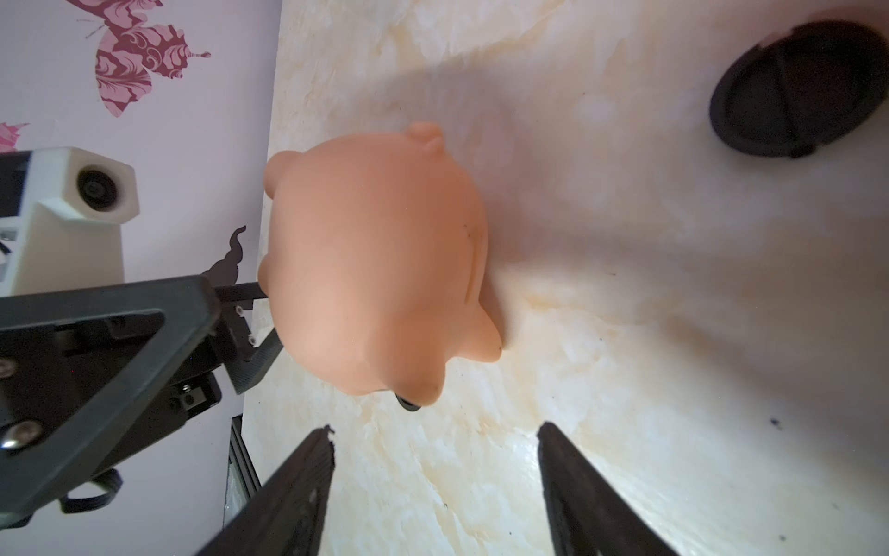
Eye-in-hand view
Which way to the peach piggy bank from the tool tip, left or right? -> Left
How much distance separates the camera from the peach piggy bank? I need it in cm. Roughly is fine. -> 12 centimeters
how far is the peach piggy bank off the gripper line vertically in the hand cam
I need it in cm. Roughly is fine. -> 4 centimeters up
